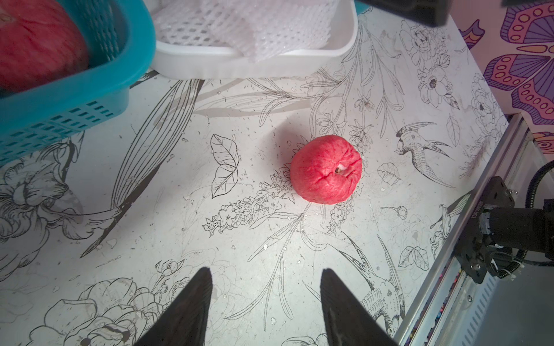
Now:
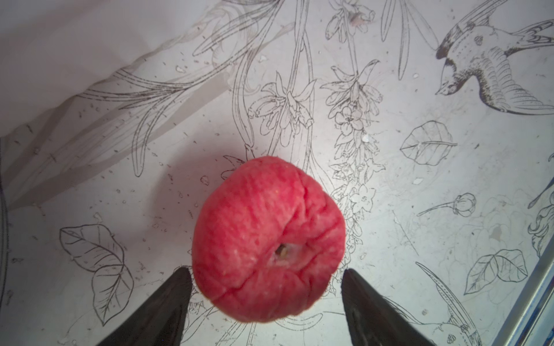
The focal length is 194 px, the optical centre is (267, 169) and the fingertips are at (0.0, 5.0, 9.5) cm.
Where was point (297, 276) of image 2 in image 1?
[346, 177]
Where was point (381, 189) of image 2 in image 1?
[366, 186]
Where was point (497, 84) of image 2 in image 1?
[419, 159]
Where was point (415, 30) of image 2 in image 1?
[389, 120]
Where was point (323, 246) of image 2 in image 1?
[354, 167]
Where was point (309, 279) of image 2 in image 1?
[350, 179]
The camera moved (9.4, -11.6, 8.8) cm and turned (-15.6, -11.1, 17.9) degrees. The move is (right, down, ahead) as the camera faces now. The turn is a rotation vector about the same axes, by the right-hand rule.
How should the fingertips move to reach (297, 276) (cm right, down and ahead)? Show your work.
Same point in image 1: (346, 177)
Lens distortion: small
Corrected for the turn = (346, 177) rotated by (15.6, 11.1, -17.9) degrees = (388, 86)
Shift in y = 86 - 276 = -190 px
Pixels from centre = 86 - 169 = -83 px
Depth = (focal length * move down - pixels from centre * move ahead) / shift = (194 * (-11.6) - (-83) * 8.8) / (-190) = (-2250.4 - (-730.4)) / (-190) = -1520 / (-190) = 8.0 cm
Right of the camera ≈ 1.2 cm
Down from the camera ≈ 4.1 cm
From the fingertips = (right, down, depth) - fingertips = (1.2, 4.1, 8.0) - (0.0, 5.0, 9.5) = (1.2, -0.9, -1.5) cm
Between the fingers? maybe
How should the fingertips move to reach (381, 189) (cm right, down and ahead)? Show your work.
Same point in image 1: (366, 186)
Lens distortion: small
Corrected for the turn = (366, 186) rotated by (15.6, 11.1, -17.9) degrees = (416, 88)
Shift in y = 88 - 189 = -101 px
Pixels from centre = 88 - 169 = -81 px
Depth = (focal length * move down - pixels from centre * move ahead) / shift = (194 * (-11.6) - (-81) * 8.8) / (-101) = (-2250.4 - (-712.8)) / (-101) = -1537.6 / (-101) = 15.2 cm
Right of the camera = (x - centre x) * depth / focal length = (381 - 267) * 15.2 / 194 = 8.9 cm
Down from the camera = (y - centre y) * depth / focal length = (189 - 169) * 15.2 / 194 = 1.6 cm
From the fingertips = (right, down, depth) - fingertips = (8.9, 1.6, 15.2) - (0.0, 5.0, 9.5) = (8.9, -3.4, 5.7) cm
Between the fingers? no
